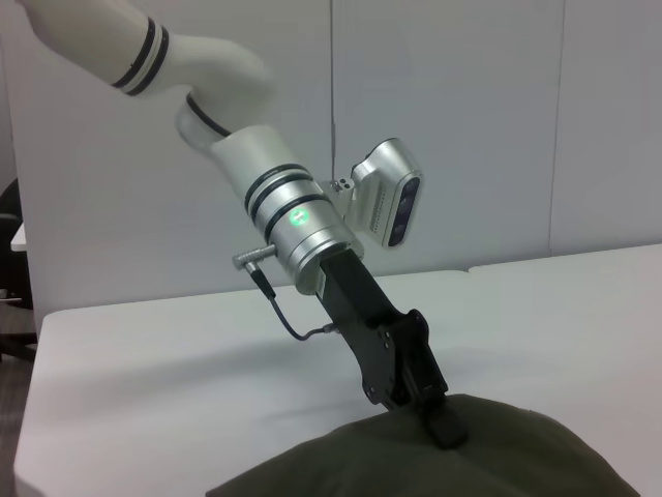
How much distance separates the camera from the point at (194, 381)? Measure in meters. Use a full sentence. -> The distance from the camera to the point at (194, 381) is 0.586 m.
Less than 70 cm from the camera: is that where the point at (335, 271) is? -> yes
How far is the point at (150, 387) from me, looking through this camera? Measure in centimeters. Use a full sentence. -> Looking through the camera, the point at (150, 387) is about 57.3 cm away.
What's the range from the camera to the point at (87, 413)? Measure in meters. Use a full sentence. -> The point at (87, 413) is at a depth of 0.523 m.
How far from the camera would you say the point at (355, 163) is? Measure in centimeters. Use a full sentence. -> Relative to the camera, the point at (355, 163) sits at a depth of 92.1 cm.
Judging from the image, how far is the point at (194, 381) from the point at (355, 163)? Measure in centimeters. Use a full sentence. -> The real-world distance between the point at (194, 381) and the point at (355, 163) is approximately 44.7 cm.
